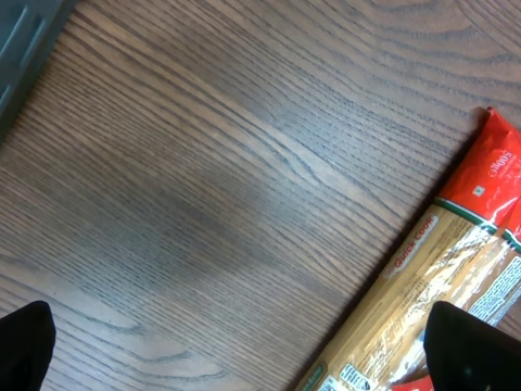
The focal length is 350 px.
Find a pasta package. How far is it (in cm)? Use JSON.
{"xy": [499, 218], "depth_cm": 21.7}
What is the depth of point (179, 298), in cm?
24.1
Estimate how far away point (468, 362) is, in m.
0.076
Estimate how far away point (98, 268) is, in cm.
23.5
